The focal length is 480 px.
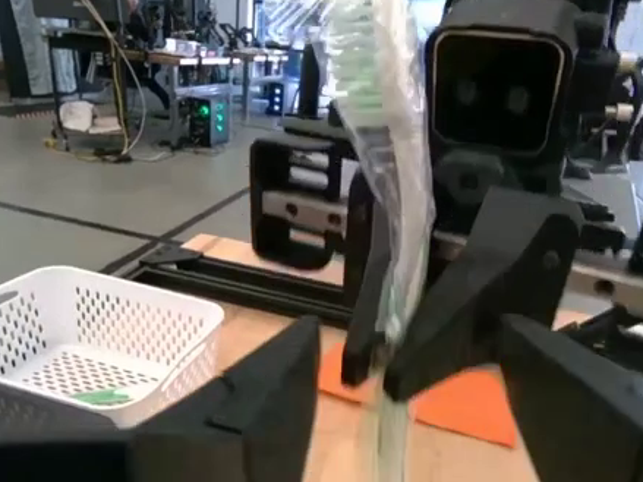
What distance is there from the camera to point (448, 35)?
0.154 meters

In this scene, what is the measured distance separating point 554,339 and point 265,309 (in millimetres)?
522

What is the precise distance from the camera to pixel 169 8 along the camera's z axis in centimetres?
472.8

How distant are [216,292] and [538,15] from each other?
524 millimetres

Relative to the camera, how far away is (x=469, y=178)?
0.167 metres

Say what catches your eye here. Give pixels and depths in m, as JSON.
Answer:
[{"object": "wrapped handle", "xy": [406, 233], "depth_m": 0.101}]

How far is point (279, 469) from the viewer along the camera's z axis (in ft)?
0.243

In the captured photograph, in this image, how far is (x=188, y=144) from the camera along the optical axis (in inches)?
191.04

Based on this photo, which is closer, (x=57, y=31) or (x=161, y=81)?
(x=57, y=31)

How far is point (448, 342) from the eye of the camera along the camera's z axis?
117 mm

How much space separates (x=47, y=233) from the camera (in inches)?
108.13

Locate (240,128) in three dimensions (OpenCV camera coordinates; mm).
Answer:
(-903, -1281, 5519)

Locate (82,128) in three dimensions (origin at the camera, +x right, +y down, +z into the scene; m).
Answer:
(-2.061, -0.977, 4.307)

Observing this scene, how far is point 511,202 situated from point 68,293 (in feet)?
1.494

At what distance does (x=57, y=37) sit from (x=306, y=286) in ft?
14.374

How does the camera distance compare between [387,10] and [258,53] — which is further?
[258,53]

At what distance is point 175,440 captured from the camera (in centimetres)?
4.4

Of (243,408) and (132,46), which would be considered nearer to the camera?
(243,408)
